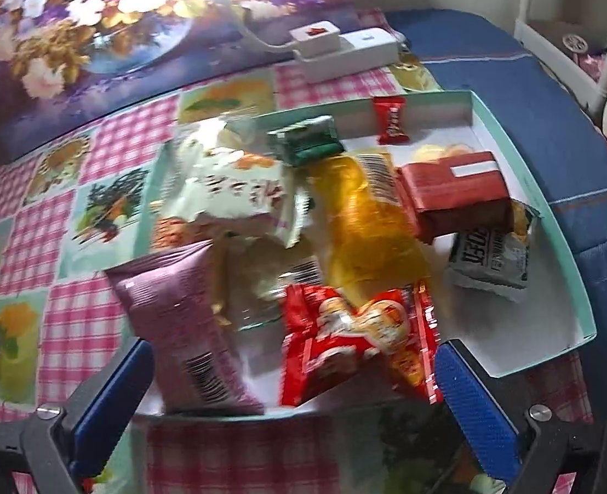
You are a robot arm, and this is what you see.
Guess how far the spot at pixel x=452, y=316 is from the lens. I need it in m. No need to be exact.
0.19 metres
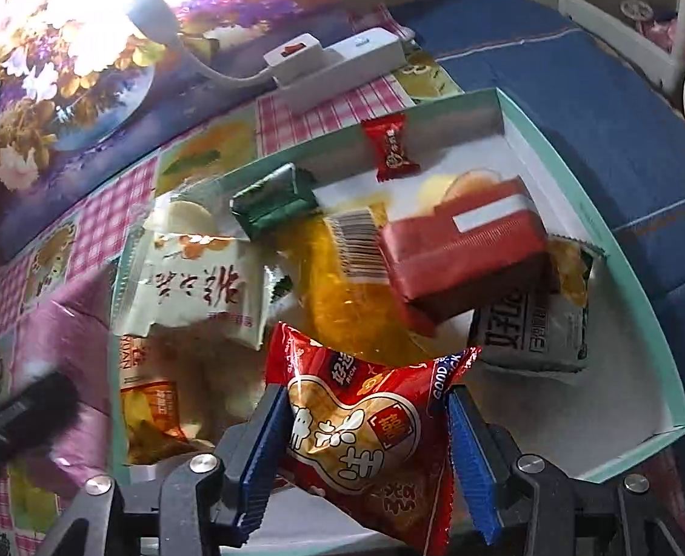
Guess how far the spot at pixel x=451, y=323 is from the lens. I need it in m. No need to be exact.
0.18 metres
